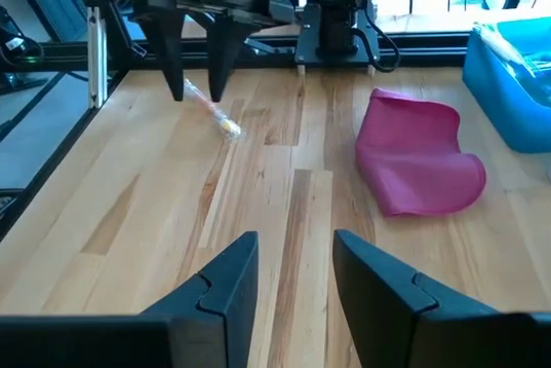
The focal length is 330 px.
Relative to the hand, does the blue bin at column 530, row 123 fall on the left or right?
right

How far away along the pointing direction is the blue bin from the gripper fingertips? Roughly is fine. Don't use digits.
twenty-five centimetres

